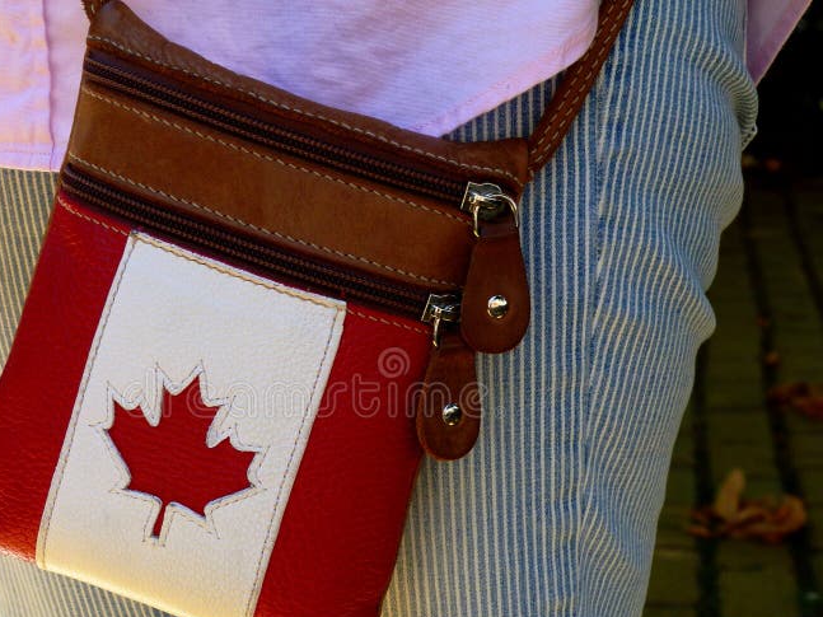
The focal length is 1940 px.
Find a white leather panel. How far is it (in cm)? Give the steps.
Location: (255, 414)
Edge pixels: (144, 601), (232, 269)
Size in pixels = √((232 - 144)² + (601 - 269)²) = 343 px
Real size ≈ 14.1 cm
Distance from the camera = focal length × real size / size in pixels = 1940 × 14.1 / 343 = 79.7 cm
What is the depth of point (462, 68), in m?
0.78
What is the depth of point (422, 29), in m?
0.80
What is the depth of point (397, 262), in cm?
77.2
